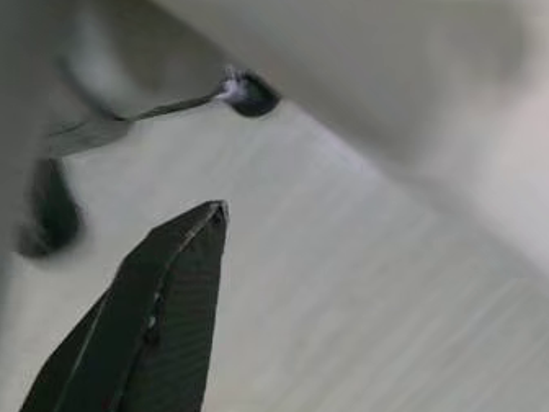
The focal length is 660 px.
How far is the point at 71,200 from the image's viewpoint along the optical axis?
676 millimetres

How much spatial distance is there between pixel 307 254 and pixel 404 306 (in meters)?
0.118

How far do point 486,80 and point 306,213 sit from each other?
516mm

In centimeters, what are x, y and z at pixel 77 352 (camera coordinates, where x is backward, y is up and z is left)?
(-7.9, -1.6, 2.1)

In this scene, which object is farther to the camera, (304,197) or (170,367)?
(304,197)

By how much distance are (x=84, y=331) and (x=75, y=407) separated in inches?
0.42

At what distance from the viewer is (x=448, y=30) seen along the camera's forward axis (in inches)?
6.22

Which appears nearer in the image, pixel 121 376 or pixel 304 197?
pixel 121 376

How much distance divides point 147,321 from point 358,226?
1.986ft

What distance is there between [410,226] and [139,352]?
2.021 ft

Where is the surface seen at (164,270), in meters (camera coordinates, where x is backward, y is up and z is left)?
(-0.087, -0.008, 0.014)

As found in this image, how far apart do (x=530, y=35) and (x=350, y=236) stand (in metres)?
0.532

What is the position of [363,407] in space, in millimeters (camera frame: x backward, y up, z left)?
(-766, -225, -101)

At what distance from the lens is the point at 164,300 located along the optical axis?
0.084 m

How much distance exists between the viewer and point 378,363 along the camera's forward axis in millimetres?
742

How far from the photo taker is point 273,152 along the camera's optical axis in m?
0.651

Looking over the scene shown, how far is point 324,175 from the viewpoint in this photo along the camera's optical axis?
0.659m

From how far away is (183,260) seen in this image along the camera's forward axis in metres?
0.092

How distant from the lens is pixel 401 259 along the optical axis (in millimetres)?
687

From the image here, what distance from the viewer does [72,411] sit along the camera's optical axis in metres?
0.072
